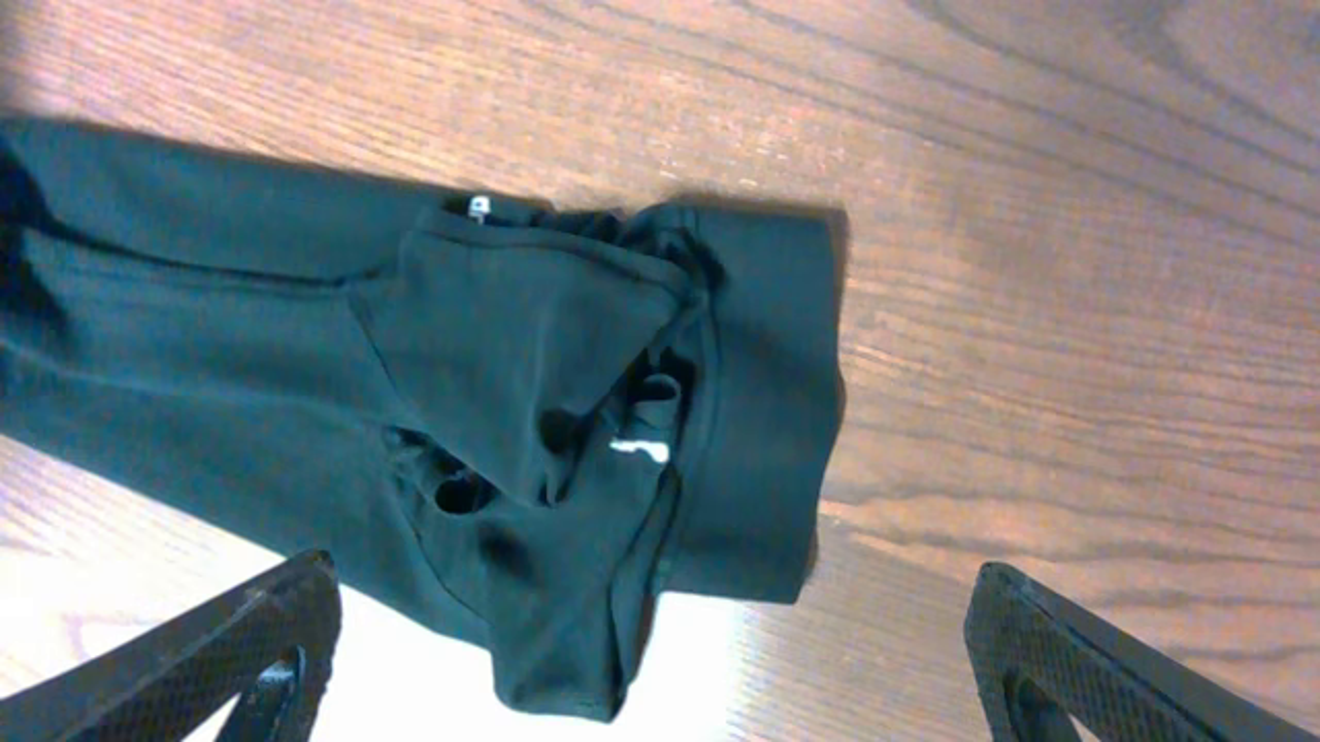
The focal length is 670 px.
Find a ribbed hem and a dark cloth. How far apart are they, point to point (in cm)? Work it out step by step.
Ribbed hem: at (764, 425), depth ≈ 31.7 cm
Dark cloth: at (392, 378), depth ≈ 32.3 cm
Gap across the image ≈ 18.0 cm
Depth gap = 32.3 - 31.7 = 0.6 cm
Straight-line distance = sqrt(gap across the image^2 + depth gap^2) = sqrt(18.0^2 + 0.6^2) = 18.0 cm
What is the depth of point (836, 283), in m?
0.322
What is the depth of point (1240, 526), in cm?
29.3
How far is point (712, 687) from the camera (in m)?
0.333
